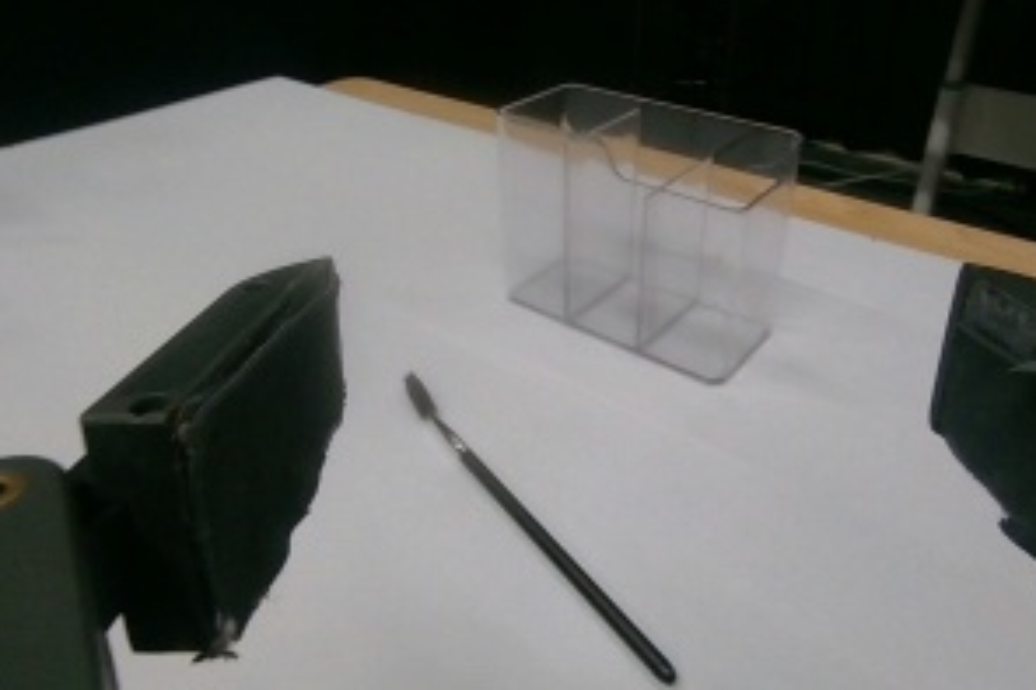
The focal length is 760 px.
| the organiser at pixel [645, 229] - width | 13.4 centimeters. |
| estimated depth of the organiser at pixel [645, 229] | 32.1 centimeters. |
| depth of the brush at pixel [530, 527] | 26.5 centimeters. |
